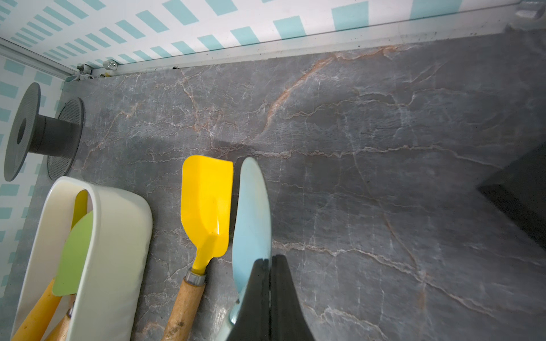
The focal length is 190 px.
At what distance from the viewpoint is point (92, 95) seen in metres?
0.418

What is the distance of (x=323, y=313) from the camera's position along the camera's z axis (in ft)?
0.449

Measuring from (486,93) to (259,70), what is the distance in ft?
0.571

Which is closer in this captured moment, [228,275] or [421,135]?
[421,135]

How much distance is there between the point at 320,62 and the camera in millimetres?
170

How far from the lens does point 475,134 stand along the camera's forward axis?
0.114m

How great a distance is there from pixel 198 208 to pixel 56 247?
24.6cm

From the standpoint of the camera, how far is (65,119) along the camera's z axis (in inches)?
18.61

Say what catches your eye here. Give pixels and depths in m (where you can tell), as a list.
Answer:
- light blue shovel (250,212)
- yellow wooden-handled shovel (207,207): 0.191 m

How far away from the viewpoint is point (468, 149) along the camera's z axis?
11.4cm

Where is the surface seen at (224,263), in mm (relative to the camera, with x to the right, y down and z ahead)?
(-43, 88, 183)

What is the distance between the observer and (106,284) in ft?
0.623

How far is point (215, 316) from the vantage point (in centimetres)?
17.8

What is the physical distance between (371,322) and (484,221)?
8.7 centimetres

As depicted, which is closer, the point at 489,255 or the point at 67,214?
the point at 489,255

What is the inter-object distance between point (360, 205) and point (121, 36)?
1.380ft

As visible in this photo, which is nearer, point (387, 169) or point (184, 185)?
point (387, 169)

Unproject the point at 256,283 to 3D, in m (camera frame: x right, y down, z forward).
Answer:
(-0.005, 0.045, 0.077)
